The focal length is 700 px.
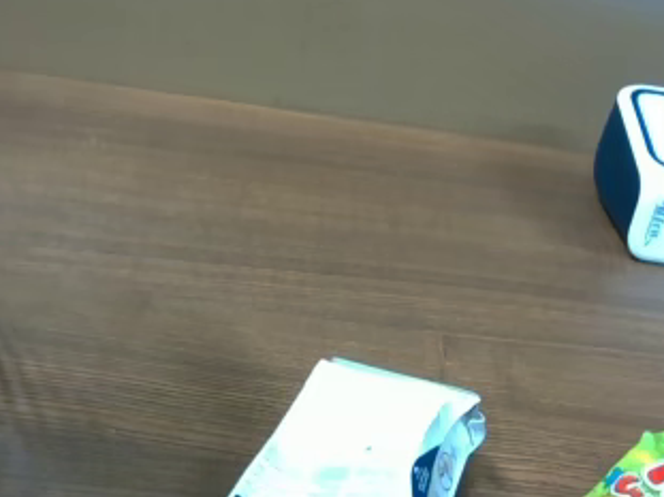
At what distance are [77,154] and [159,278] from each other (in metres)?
0.16

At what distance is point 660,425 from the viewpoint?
0.36 metres

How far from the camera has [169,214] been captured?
0.46 m

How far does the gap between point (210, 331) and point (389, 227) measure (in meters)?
0.16

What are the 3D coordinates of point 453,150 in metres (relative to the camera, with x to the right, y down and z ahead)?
(0.103, -0.084, 0.592)

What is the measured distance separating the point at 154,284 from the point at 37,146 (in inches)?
7.48

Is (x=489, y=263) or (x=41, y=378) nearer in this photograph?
(x=41, y=378)

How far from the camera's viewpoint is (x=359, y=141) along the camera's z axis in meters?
0.58

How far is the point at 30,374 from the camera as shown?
0.33m

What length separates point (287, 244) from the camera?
44.6 centimetres

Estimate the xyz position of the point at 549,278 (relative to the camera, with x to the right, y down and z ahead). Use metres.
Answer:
(0.141, 0.019, 0.452)

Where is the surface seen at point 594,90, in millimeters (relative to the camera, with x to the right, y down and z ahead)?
(226, -137, 595)

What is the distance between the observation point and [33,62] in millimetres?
612

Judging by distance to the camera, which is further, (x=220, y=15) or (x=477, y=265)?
(x=220, y=15)

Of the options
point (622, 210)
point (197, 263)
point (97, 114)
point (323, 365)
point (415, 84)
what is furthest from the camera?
point (415, 84)

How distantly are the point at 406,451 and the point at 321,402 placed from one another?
0.04 meters

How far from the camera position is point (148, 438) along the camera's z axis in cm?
30.8

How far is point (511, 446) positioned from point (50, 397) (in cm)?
21.6

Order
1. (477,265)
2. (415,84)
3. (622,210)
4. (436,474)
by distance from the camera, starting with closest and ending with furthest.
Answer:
(436,474) → (477,265) → (622,210) → (415,84)

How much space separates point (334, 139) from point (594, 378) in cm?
29.5

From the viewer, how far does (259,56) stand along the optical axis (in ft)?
1.96

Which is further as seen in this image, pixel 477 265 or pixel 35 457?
pixel 477 265

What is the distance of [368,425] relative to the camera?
0.29 m
